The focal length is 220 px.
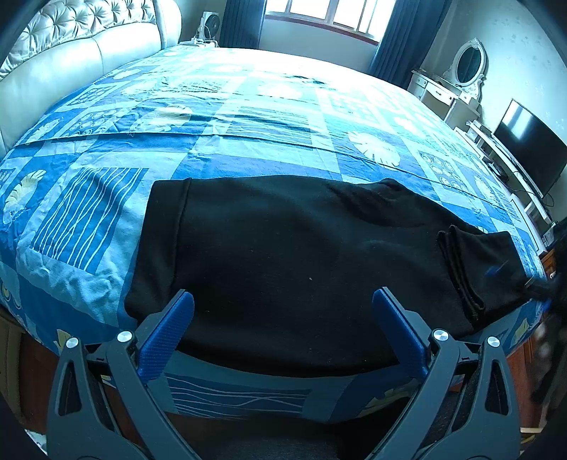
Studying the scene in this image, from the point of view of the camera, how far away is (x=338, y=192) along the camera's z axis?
232 millimetres

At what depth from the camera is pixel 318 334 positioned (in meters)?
0.146

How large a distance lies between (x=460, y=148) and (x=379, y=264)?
0.899 metres

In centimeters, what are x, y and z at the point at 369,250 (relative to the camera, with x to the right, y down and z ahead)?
(8.2, 2.1, 19.5)

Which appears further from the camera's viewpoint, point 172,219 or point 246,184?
point 246,184

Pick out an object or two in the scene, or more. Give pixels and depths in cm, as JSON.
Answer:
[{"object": "black pants", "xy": [283, 247], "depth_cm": 17.7}, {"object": "hems", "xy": [460, 268], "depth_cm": 20.5}, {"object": "bed", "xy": [247, 117], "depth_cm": 37.2}]

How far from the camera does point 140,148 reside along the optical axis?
0.270 meters

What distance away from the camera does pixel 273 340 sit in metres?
0.141

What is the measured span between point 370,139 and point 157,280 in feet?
1.479

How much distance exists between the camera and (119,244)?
0.563ft

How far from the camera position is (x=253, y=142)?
315mm

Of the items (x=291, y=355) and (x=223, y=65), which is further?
(x=223, y=65)

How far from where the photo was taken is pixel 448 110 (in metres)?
1.587

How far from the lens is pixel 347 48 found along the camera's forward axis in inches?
82.71

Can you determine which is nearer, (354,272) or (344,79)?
(354,272)

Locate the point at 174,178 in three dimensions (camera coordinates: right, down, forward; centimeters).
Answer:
(-13.3, -6.1, 23.8)

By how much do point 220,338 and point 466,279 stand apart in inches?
10.92

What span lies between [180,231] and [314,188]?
0.140 m
